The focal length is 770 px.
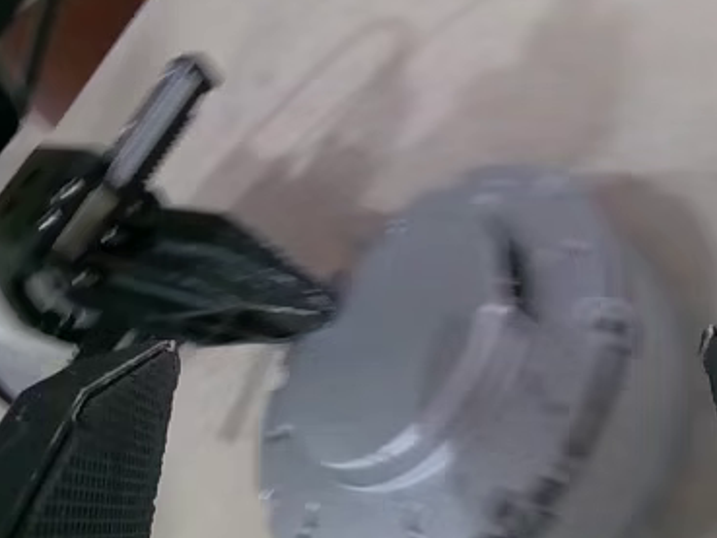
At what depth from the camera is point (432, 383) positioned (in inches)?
5.20

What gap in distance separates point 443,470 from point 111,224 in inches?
4.49

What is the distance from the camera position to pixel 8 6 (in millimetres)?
203

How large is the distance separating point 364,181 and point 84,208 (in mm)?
113

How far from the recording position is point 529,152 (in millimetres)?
225

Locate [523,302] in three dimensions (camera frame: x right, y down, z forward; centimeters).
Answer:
(2.9, 0.6, 13.5)

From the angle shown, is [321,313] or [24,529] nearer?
[24,529]

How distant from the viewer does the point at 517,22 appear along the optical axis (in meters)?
0.26

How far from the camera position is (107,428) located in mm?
78

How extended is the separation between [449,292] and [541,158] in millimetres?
93

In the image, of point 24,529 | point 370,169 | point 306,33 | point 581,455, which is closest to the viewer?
point 24,529

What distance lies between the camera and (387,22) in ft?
1.06

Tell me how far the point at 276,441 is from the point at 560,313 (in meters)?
0.07

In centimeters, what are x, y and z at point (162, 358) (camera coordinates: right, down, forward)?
(-2.5, 1.1, 9.7)

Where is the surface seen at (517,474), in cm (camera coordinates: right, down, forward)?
(2.5, 3.2, 11.7)

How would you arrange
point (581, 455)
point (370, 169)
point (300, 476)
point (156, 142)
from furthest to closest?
point (370, 169), point (156, 142), point (300, 476), point (581, 455)

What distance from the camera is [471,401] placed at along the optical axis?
0.414ft

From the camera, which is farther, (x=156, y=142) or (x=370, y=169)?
(x=370, y=169)

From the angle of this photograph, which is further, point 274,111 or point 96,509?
point 274,111

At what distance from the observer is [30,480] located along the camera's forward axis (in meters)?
0.06

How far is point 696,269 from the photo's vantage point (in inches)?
6.27

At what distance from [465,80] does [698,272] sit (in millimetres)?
130

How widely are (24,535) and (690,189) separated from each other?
15.6 centimetres
